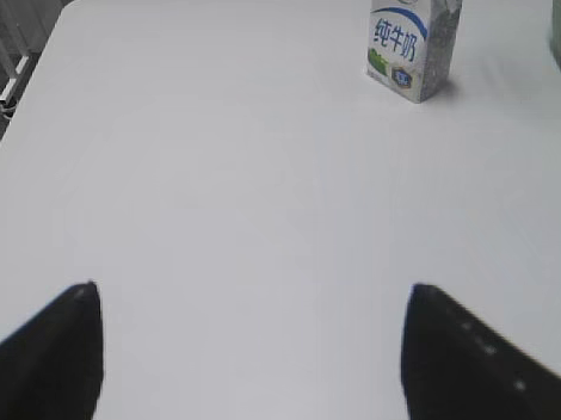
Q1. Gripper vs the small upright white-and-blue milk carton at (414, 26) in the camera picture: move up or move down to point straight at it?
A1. Up

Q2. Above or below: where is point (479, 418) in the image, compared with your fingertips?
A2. Below

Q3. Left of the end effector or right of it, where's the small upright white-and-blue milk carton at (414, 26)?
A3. Right

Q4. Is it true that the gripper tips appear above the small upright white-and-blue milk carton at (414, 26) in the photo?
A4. No

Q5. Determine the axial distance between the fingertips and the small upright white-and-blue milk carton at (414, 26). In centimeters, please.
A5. Roughly 35.3 cm

